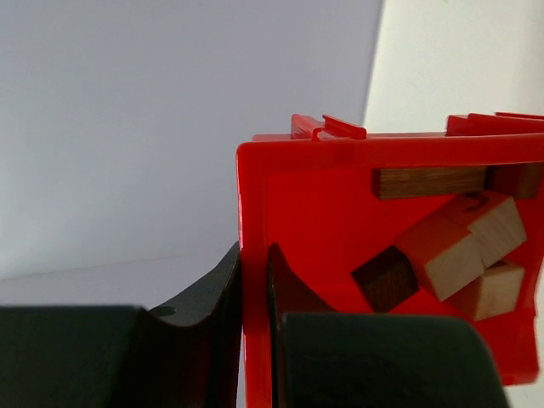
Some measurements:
Query: The red bin near (314, 212) is it farther from camera than the brown bar near (429, 181)? True or false?
Result: true
Query: Which is further into the scene, the spot at pixel (399, 272) or the spot at pixel (422, 94)?
Result: the spot at pixel (422, 94)
Query: Which sits closer to the camera, the spot at pixel (242, 28) or the wood blocks near (446, 251), in this frame?
Result: the wood blocks near (446, 251)
Query: what's the gap in depth from the spot at pixel (397, 243) to the spot at pixel (43, 140)
Result: 13.2 inches
Query: How far are the wood blocks near (446, 251) and the brown bar near (429, 181) from each other?
Result: 1.3 inches
